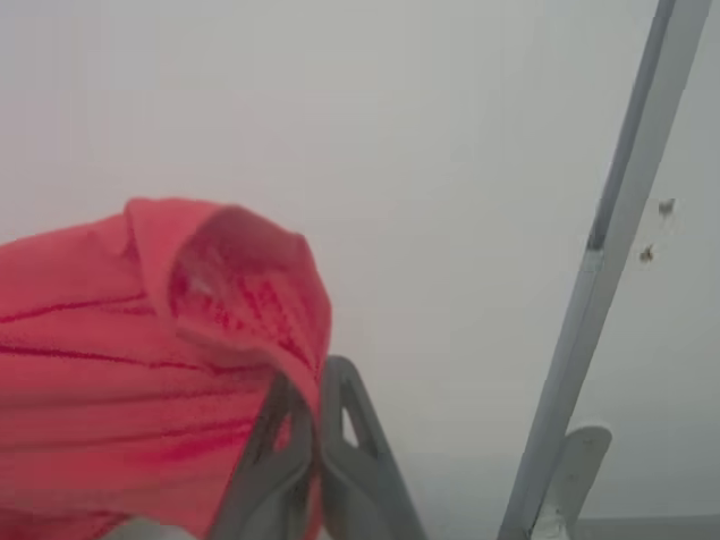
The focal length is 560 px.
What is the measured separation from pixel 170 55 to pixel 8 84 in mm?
84

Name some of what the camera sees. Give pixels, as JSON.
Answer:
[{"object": "slim grey metal bar", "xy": [634, 178]}]

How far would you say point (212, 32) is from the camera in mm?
283

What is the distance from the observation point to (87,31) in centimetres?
26.7

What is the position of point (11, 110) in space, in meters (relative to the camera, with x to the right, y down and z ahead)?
(-0.182, -0.084, 0.276)

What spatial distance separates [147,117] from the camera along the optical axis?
0.969 feet

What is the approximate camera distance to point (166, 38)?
0.278m

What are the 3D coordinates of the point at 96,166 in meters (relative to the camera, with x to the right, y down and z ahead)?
(-0.147, -0.058, 0.301)

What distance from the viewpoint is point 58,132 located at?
28.7cm

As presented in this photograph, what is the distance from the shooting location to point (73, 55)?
10.67 inches

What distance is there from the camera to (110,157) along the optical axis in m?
0.300

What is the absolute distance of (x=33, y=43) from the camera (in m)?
0.264
